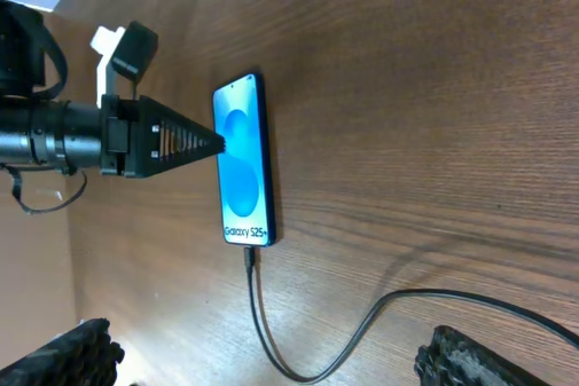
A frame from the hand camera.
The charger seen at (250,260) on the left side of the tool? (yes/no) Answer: Yes
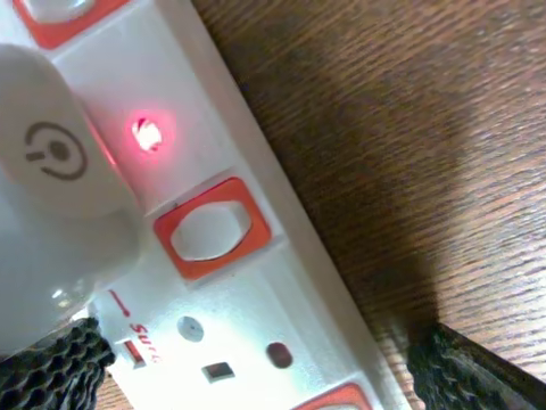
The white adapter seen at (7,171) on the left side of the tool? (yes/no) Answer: Yes
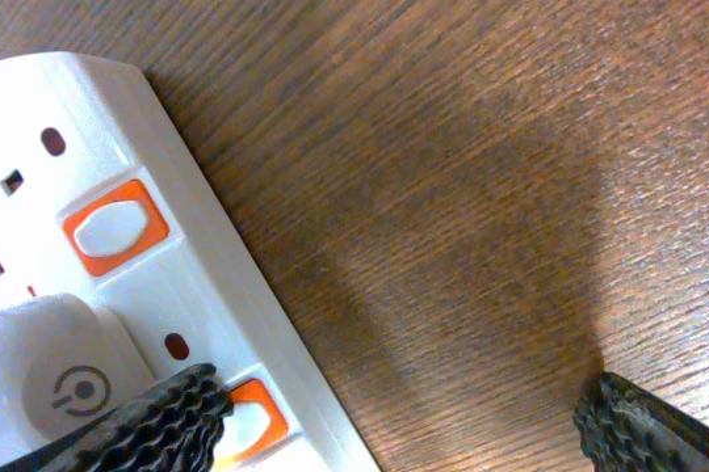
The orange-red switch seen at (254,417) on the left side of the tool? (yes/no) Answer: Yes
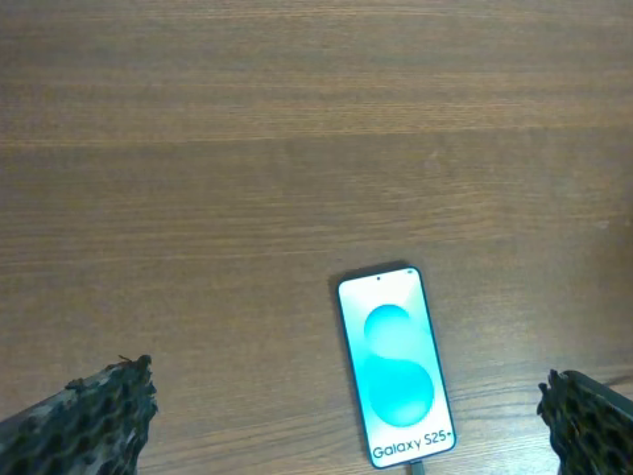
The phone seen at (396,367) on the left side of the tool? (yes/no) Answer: No
